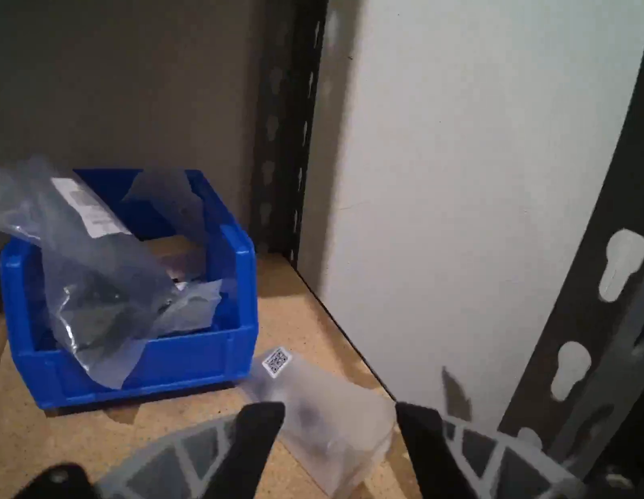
- How far back from the lens is pixel (201, 178)? (Unit: mm) Roughly is fine. Just the number.
= 305
- In terms of depth, which comes first from the camera: pixel (490, 54) or pixel (261, 373)?
= pixel (261, 373)
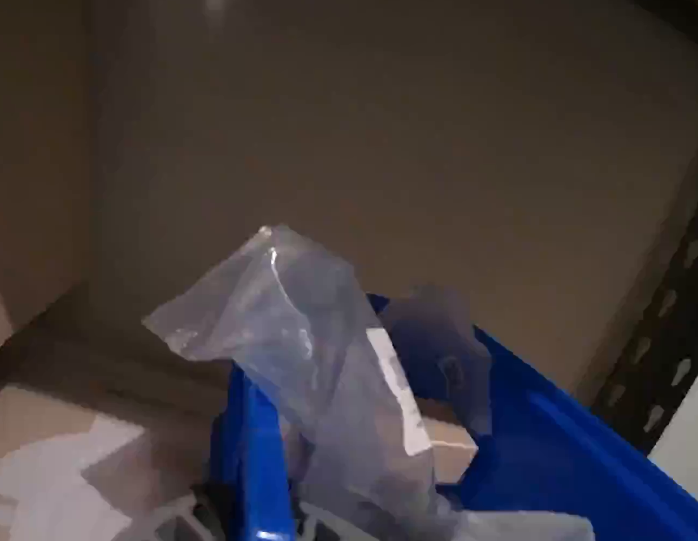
- How far back from the lens is the bags located at (317, 357)? (Unit: mm) Roughly is fine. Just the number.
= 136
- In terms of depth, which comes first from the camera: the white circle located at (42, 493) or pixel (325, 528)?
= pixel (325, 528)
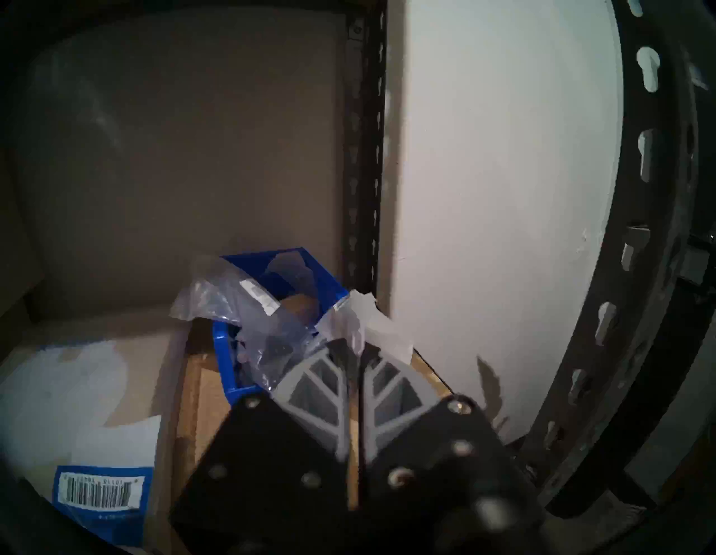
- How far back from the lens is the blue bin located at (306, 271)? (Unit: mm) Roughly is fine. Just the number.
= 286
- In terms of depth, which comes first from the camera: pixel (345, 270) or pixel (222, 202)?
= pixel (222, 202)
